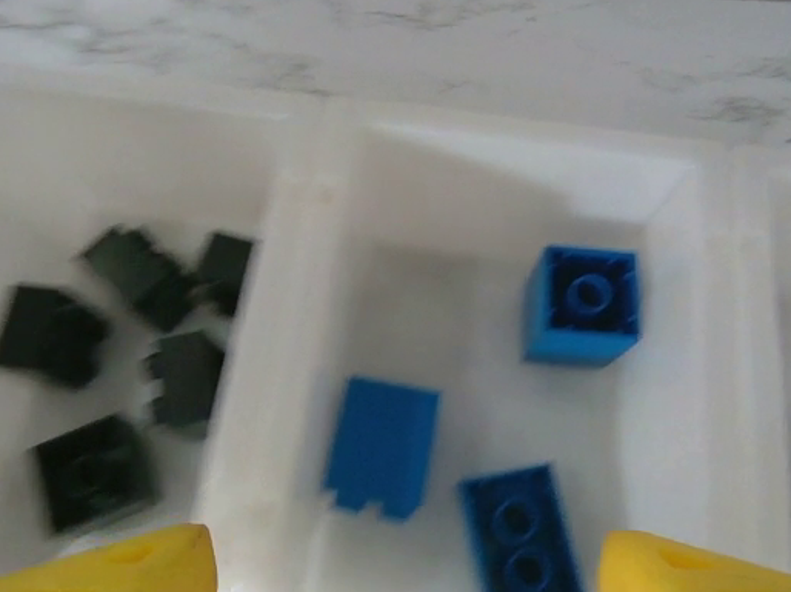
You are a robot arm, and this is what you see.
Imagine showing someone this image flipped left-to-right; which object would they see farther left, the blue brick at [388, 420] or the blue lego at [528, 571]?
the blue lego

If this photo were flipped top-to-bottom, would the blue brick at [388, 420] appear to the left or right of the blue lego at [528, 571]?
left

